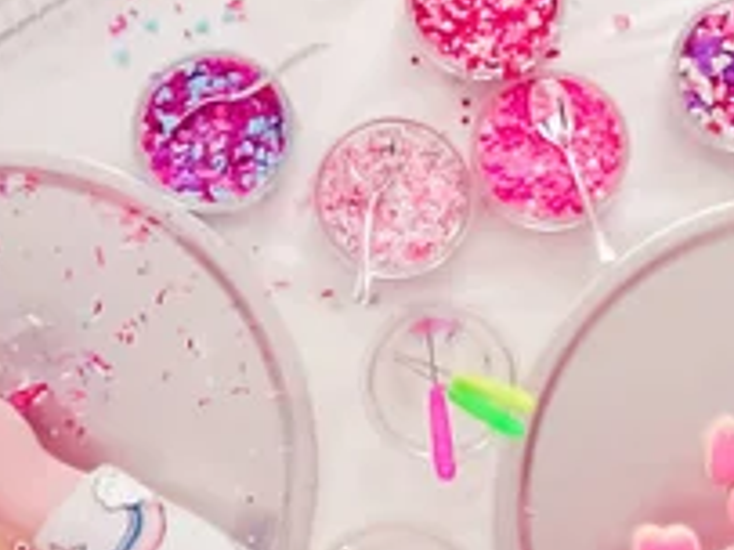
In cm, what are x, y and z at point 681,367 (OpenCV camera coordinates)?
(20, 6, 116)

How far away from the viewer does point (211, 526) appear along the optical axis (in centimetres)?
115

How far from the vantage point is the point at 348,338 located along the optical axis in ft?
3.91

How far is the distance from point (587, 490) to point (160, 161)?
0.34 meters

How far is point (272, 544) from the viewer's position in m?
1.19

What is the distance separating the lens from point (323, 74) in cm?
120

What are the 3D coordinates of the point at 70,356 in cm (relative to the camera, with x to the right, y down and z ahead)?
(-19, 5, 118)

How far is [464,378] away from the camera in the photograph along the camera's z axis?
3.74 feet

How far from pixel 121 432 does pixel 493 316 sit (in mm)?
246

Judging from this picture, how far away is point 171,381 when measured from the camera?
119 cm

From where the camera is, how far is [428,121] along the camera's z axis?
1199 mm

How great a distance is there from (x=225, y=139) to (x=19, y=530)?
0.89 feet

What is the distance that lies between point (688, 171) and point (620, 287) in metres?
0.09

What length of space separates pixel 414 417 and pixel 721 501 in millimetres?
202

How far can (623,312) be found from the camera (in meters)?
1.17

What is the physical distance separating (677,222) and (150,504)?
37 cm

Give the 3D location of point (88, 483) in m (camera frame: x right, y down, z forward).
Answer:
(-0.17, 0.12, 1.13)

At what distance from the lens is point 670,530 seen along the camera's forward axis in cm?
115
